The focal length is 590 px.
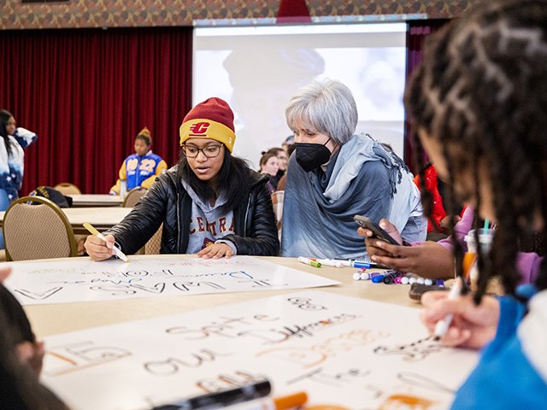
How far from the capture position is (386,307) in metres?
0.95

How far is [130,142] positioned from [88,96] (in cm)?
90

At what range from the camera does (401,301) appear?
102cm

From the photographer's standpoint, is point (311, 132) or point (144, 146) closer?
point (311, 132)

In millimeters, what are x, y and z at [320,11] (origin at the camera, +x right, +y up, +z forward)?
(565, 2347, 7146)

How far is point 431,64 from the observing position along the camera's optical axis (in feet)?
1.67

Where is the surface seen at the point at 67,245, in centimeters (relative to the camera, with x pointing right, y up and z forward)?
(-78, -15, 224)

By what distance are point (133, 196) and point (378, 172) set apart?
7.14 ft

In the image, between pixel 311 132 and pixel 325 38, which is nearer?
pixel 311 132

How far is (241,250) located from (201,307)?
755mm

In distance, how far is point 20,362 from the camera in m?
0.45

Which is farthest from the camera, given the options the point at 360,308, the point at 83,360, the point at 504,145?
the point at 360,308

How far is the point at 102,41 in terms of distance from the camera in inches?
323

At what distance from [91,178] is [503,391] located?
336 inches

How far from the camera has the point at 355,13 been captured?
7.11 metres

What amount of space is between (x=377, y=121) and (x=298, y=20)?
61.4 inches

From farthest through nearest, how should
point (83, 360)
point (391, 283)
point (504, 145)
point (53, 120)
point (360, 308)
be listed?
point (53, 120), point (391, 283), point (360, 308), point (83, 360), point (504, 145)

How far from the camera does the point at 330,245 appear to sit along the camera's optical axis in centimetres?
217

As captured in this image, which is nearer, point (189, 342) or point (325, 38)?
point (189, 342)

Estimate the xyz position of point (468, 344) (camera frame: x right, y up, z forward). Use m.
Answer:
(0.25, -0.18, 0.74)

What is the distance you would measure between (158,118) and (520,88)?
8053 millimetres

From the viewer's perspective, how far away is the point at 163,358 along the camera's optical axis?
0.68m

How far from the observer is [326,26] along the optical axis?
7156 millimetres
